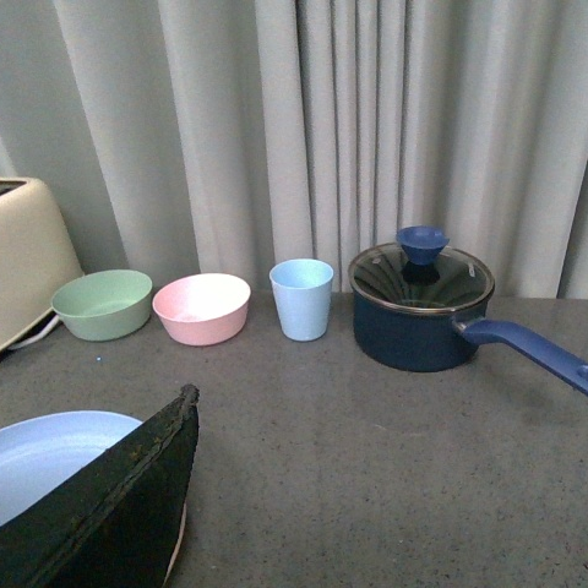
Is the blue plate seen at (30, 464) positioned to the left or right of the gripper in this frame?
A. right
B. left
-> B. left
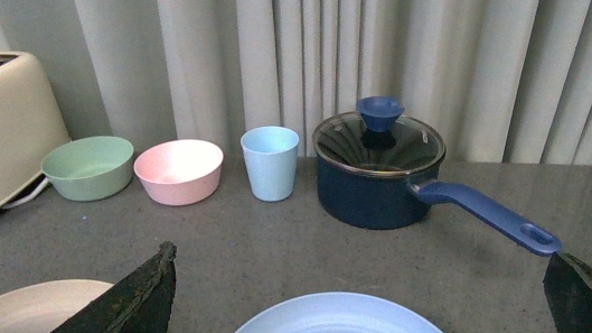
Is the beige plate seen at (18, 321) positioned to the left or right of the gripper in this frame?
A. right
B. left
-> B. left
